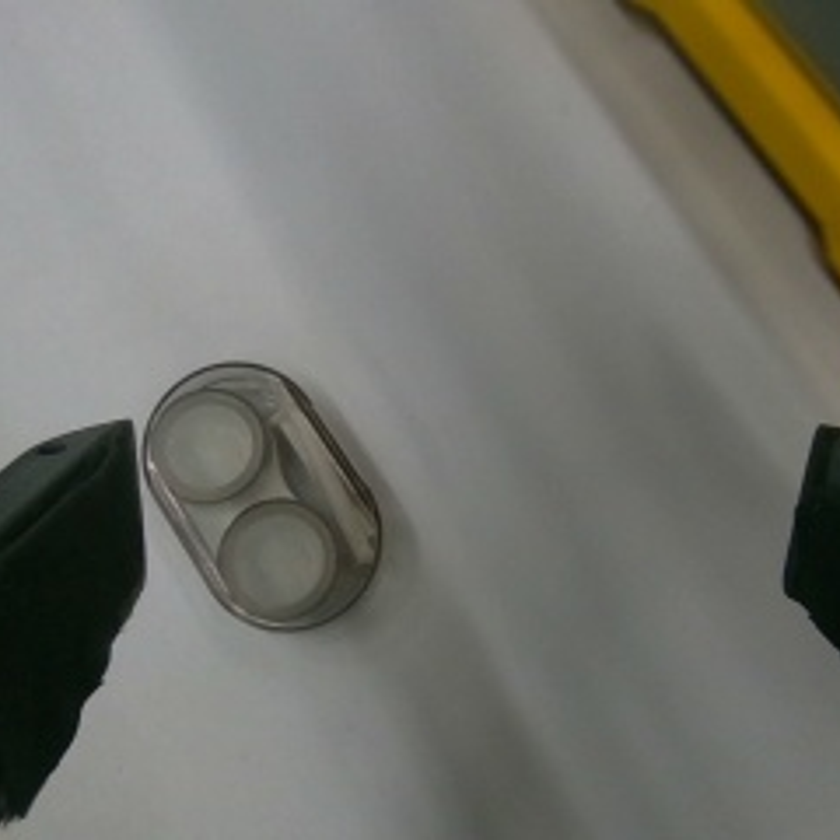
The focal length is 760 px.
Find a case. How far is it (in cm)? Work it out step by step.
Position in the image: (267, 491)
Opposite edges: (185, 548), (340, 445)
Apparent size = √((340 − 185)² + (548 − 445)²) = 186 px
Real size ≈ 4.1 cm
Depth = focal length × real size / apparent size = 760 × 4.1 / 186 = 16.8 cm
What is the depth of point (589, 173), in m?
0.210
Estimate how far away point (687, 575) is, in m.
0.182
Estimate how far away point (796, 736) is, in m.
0.174
